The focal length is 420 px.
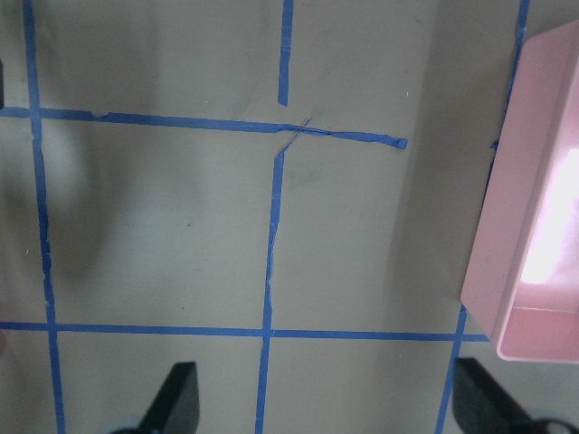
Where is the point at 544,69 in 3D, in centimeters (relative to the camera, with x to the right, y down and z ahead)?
(23.4, -13.8, 38.7)

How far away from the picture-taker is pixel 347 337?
1.667ft

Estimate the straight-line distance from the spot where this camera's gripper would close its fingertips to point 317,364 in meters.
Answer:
0.376

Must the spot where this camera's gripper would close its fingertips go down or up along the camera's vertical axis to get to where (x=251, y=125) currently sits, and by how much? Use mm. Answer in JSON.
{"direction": "up", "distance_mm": 153}

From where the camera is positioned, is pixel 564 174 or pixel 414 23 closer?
pixel 414 23

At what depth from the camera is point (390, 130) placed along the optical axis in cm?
44.2

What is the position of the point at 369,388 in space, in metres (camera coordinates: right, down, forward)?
(0.100, 0.215, 0.531)

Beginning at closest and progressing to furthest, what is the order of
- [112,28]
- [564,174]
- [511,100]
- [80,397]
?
[112,28] → [511,100] → [564,174] → [80,397]

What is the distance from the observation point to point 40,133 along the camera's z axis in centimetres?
41.7

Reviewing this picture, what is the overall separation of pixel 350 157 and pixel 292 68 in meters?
0.109

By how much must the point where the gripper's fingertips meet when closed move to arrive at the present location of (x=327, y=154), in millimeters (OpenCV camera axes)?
(27, -126, 284)

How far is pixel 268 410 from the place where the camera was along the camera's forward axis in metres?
0.529

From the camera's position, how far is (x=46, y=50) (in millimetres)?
397

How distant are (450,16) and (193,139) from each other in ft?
0.933

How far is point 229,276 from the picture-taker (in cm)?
47.5

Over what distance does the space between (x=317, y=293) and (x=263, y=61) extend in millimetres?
260

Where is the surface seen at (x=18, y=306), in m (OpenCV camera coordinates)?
(-0.303, 0.098, 0.465)

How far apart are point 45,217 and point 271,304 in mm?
261

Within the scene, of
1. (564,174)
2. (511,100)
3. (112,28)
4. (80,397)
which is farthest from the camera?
(80,397)

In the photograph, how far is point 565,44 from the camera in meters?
0.359

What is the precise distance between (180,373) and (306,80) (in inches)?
13.65

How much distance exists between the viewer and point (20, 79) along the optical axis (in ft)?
1.318

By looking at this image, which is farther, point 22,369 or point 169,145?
point 22,369

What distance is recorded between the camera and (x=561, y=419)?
1.874 ft

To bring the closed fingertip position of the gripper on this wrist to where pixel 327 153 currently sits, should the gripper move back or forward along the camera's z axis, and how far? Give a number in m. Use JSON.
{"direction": "forward", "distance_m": 0.284}

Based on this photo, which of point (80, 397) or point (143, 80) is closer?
point (143, 80)

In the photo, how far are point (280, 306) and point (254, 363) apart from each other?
8.2 centimetres
